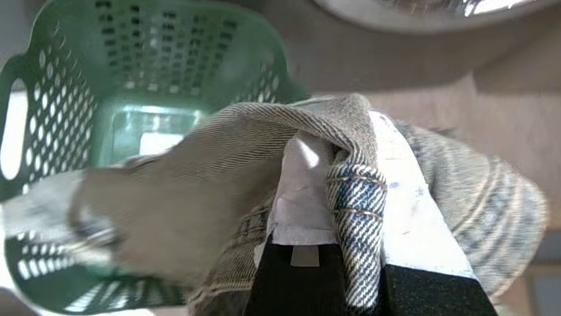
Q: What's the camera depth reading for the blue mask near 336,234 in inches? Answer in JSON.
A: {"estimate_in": null}
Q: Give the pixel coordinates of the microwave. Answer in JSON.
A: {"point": null}
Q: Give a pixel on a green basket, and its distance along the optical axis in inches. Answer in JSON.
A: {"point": [74, 103], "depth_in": 26.0}
